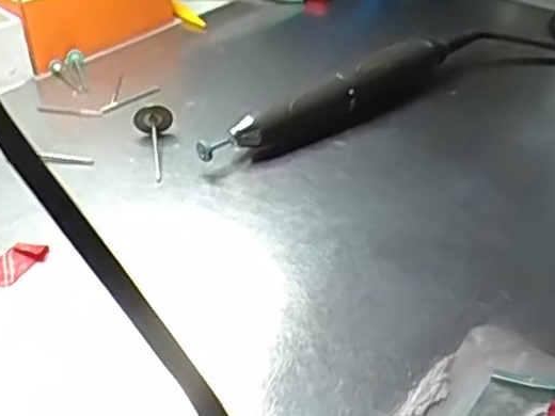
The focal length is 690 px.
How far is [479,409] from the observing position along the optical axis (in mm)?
239

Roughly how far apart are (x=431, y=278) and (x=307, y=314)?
60mm

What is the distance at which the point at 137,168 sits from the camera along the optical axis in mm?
366

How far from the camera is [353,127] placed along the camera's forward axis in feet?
1.301

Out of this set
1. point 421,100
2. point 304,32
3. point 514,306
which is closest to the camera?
point 514,306

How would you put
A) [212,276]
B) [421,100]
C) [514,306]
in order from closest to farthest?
[514,306], [212,276], [421,100]

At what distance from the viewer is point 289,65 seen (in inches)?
25.22

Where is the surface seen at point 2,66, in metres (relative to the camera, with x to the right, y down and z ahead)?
(-0.178, -0.092, 0.448)

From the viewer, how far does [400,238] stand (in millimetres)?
321

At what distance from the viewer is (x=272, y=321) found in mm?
291

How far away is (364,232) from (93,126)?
0.578 feet

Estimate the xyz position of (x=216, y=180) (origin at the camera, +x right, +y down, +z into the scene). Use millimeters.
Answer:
(-32, -14, 356)

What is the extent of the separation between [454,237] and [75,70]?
0.271 meters

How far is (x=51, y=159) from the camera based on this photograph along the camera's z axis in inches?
14.75

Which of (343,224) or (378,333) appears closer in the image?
(378,333)

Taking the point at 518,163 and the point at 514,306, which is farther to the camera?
the point at 518,163

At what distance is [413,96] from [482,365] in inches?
7.96

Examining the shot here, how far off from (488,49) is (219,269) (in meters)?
0.256

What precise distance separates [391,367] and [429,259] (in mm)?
67

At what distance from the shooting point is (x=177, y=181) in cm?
35.6

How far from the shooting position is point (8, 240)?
0.320 metres

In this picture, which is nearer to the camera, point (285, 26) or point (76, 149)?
point (76, 149)

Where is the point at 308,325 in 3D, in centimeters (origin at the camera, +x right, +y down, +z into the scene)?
(1.3, 4.8, 28.2)
